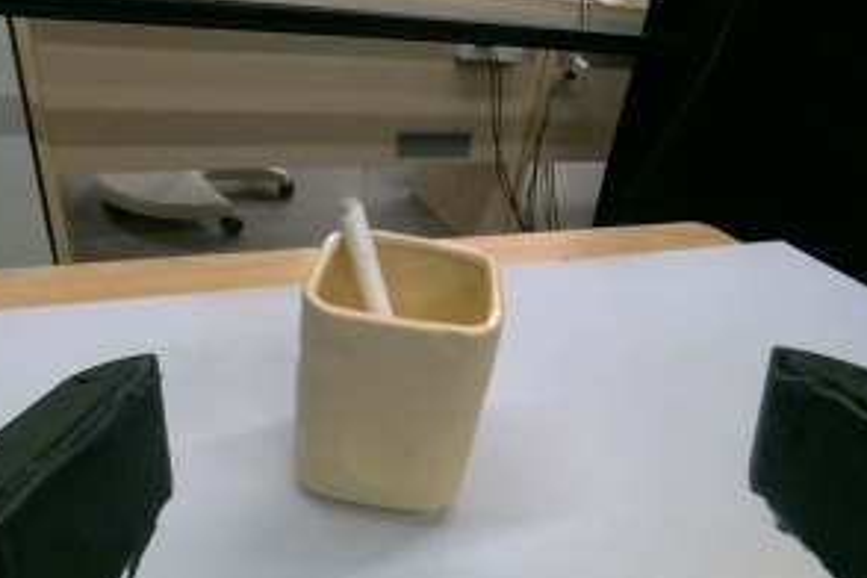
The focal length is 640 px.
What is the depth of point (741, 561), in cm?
31.2
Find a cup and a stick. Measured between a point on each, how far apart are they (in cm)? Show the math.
Cup: at (399, 373), depth ≈ 25.5 cm
Stick: at (364, 258), depth ≈ 29.2 cm
Offset across the image ≈ 5.3 cm
Depth offset = 29.2 − 25.5 = 3.7 cm
Total distance = √(offset across the image² + depth offset²) = √(5.3² + 3.7²) = 6.5 cm
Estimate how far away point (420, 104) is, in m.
1.553
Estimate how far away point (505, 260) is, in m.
0.603
